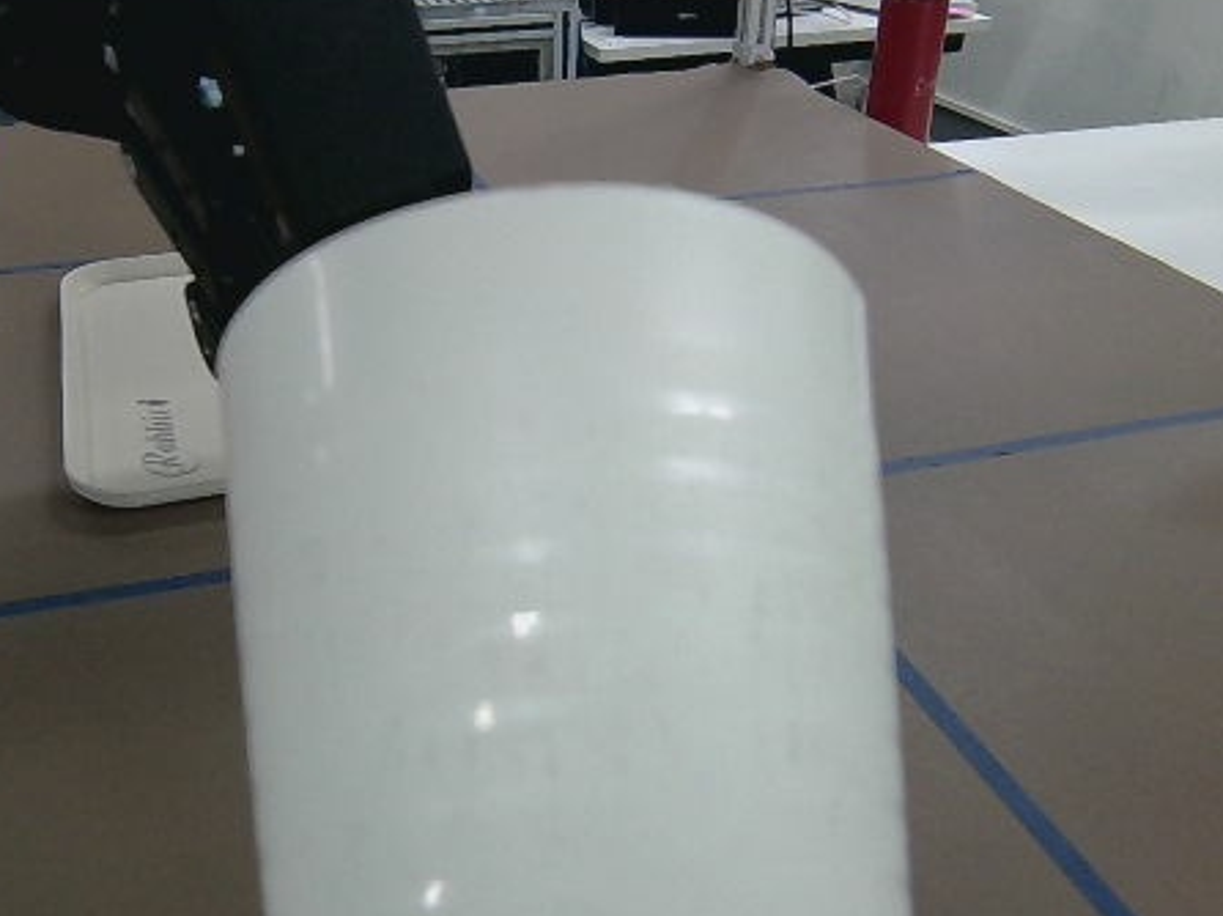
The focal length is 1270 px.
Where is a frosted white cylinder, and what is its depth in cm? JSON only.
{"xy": [555, 467], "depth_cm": 11.9}
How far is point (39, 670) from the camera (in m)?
0.495
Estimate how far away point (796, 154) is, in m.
1.088
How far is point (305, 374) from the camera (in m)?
0.129
